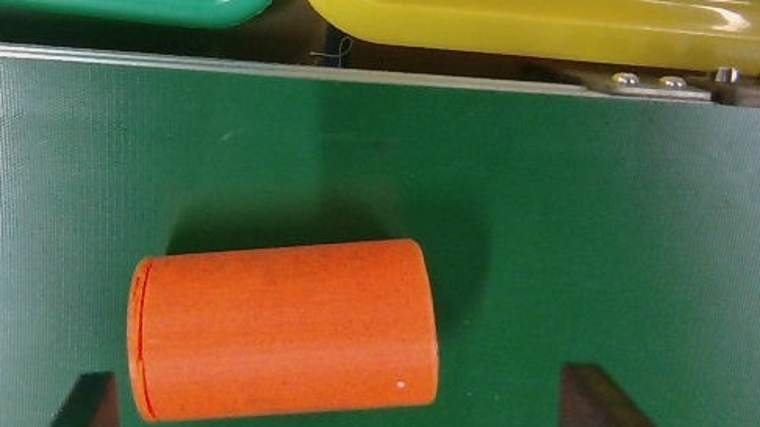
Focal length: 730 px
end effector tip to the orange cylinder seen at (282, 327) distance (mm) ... 31
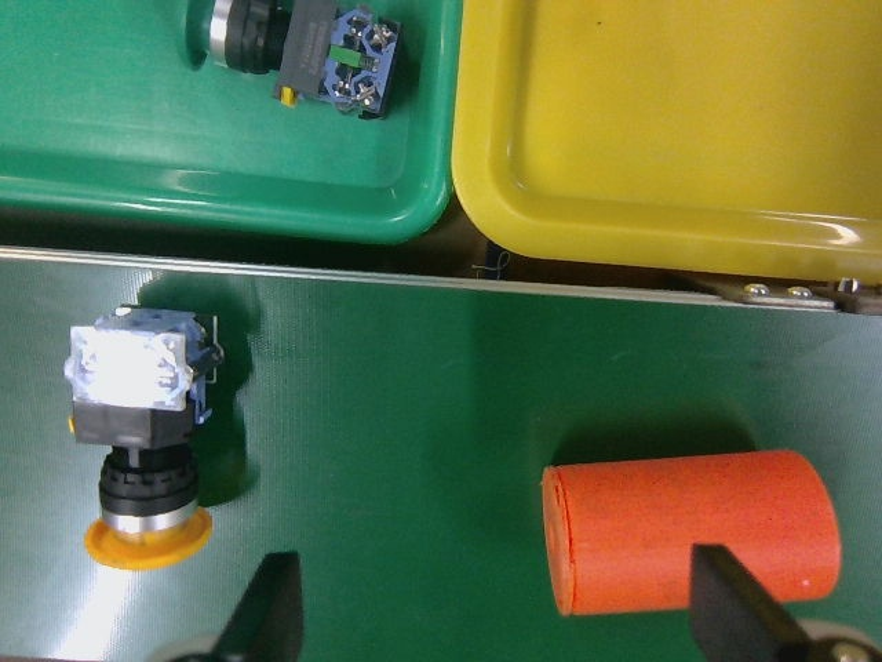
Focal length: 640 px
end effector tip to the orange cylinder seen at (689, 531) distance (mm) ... 65
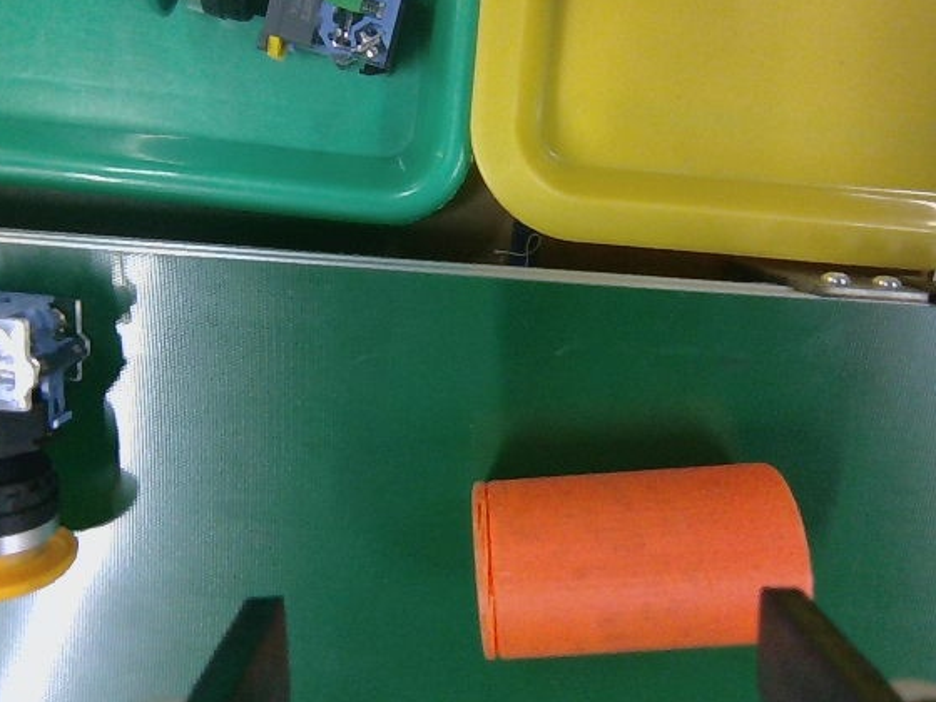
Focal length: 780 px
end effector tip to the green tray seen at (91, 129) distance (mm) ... 214
